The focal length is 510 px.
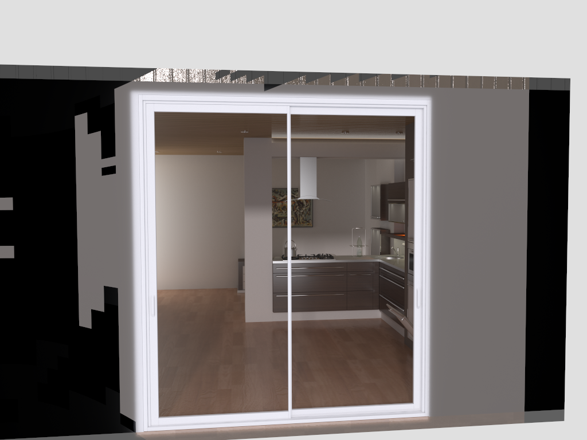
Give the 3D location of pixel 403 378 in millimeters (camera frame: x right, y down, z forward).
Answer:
(1109, 1593, 5109)

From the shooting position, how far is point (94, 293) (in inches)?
152

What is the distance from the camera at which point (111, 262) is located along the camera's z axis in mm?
3872

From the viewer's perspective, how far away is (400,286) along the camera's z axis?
6503 mm

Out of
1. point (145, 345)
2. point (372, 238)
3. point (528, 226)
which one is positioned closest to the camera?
point (145, 345)

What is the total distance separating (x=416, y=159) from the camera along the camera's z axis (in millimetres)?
4163

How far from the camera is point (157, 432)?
156 inches

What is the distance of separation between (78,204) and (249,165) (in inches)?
148

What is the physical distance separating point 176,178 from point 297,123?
4.79 meters

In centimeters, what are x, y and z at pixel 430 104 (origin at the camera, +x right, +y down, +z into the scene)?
(110, -93, 411)

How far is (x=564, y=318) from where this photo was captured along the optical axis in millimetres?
4307

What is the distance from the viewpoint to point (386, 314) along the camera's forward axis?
7.22 metres

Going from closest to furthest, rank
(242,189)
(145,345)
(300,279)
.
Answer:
(145,345)
(300,279)
(242,189)

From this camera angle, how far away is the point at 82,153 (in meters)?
3.82

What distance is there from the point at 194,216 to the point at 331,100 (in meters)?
6.67

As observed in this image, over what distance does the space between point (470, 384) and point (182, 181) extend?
7.31m

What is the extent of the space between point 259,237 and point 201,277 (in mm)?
3277

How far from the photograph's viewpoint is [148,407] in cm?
397

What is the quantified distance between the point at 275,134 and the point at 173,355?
318cm

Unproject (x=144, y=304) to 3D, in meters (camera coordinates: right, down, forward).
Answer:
(-1.15, 0.65, 3.92)

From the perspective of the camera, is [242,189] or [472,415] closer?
[472,415]

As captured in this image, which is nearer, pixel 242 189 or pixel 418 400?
pixel 418 400

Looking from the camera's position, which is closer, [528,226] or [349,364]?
[528,226]
